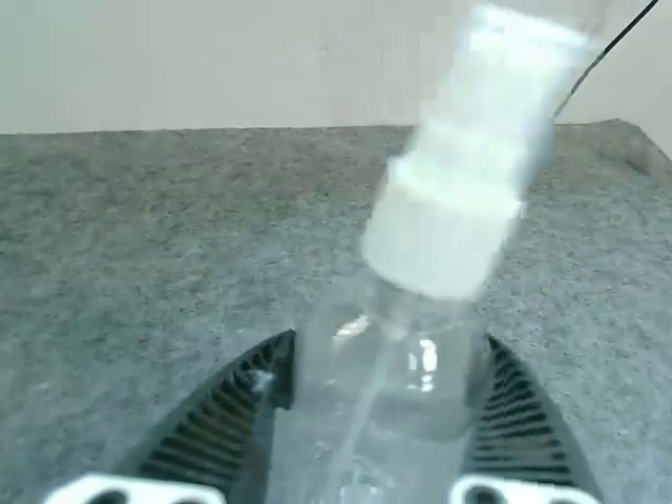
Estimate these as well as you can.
Query: How far does point 155,481 lie from the point of view of this shot?
a. 0.010m b. 0.039m c. 0.020m d. 0.075m
Result: d
Query: How far does point 166,461 lie from the point of view of this shot?
a. 0.047m b. 0.080m c. 0.135m
Result: b
Query: How far does point 23,112 lie from the point of view of this shot?
a. 0.719m b. 0.275m c. 0.445m
Result: b
Query: How far does point 639,476 lie from the point of view of this shot?
a. 0.096m b. 0.614m c. 0.330m d. 0.178m
Result: d
Query: How far does point 355,92 lie from the point of view of this shot?
a. 0.166m b. 0.082m c. 0.333m d. 0.041m
Result: c
Query: How far does point 350,40 lie from the point of view of this shot?
a. 0.309m b. 0.574m c. 1.069m
Result: a
Query: Guess how far point 84,458 is from the lens.
a. 0.277m b. 0.153m
Result: b
